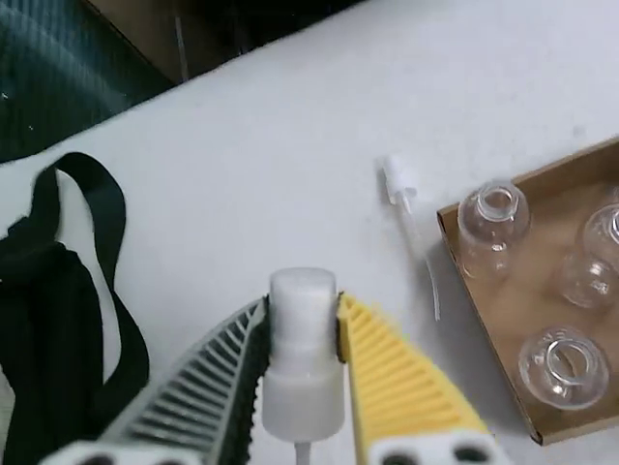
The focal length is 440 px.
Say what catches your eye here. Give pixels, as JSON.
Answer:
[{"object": "open bottle", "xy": [494, 228]}]

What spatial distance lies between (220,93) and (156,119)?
0.276 feet

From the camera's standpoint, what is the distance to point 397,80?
436 mm

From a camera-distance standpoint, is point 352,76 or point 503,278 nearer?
point 503,278

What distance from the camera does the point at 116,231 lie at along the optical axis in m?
0.463

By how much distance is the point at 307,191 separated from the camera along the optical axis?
419 millimetres

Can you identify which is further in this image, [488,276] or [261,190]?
[261,190]

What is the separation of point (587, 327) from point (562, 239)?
67 mm

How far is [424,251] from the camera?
0.365 m

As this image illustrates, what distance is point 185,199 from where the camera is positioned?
0.460 metres

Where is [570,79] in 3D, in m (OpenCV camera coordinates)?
(0.228, -0.135, 0.384)

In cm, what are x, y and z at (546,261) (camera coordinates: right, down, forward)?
(17.9, 2.1, 33.2)

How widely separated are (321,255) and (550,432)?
212mm

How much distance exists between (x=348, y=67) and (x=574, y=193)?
24.9 centimetres

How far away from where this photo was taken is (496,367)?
319 mm

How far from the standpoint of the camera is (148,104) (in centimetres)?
53.3

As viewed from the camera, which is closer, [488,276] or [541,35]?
[488,276]

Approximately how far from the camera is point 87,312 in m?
0.433
